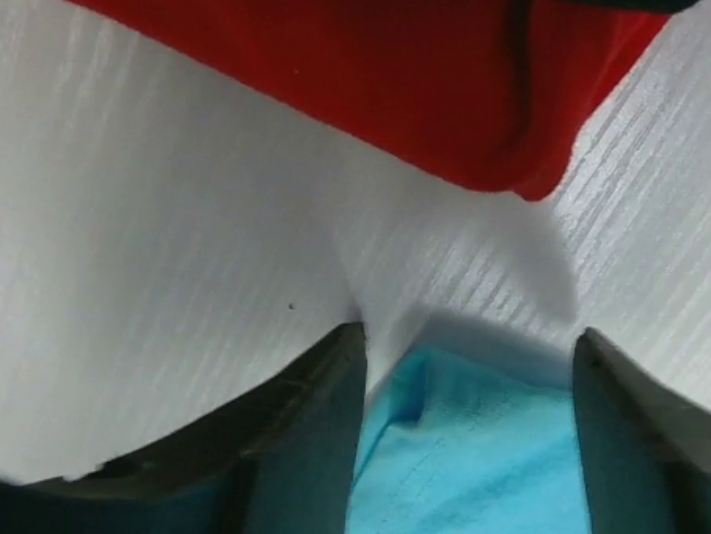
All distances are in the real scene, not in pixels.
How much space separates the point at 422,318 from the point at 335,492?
4.7cm

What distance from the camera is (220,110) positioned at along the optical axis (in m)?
0.13

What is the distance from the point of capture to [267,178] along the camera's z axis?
0.439 ft

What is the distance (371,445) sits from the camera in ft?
0.54

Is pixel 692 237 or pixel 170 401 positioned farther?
pixel 170 401

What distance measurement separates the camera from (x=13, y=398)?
165mm

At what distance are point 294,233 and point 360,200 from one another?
15 mm

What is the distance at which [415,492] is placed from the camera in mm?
178

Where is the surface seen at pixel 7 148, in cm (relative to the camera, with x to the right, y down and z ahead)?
(-6.2, -2.1, 13.2)

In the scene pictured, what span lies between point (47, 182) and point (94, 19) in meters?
0.03

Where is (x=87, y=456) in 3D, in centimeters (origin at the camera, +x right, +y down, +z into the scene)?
(-6.3, 4.5, 17.5)

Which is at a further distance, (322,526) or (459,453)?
(459,453)

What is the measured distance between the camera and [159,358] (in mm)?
158

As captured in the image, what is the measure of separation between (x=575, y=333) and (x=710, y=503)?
0.321 feet

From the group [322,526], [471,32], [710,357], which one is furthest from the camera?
[710,357]

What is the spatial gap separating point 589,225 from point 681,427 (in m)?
0.06

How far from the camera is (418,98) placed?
9.5 cm

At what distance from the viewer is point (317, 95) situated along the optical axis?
98mm

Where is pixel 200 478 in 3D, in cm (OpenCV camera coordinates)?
(-1.6, 2.2, 7.4)

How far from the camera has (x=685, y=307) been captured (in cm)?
14.8

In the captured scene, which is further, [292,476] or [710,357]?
[710,357]

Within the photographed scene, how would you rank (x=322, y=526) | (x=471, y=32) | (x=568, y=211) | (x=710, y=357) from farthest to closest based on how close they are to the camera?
(x=710, y=357) → (x=568, y=211) → (x=322, y=526) → (x=471, y=32)

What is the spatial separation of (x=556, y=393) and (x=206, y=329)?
0.08 metres
